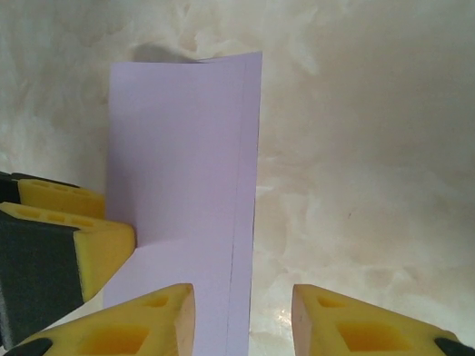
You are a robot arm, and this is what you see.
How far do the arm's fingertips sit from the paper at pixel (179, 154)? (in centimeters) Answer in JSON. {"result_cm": 11.0}
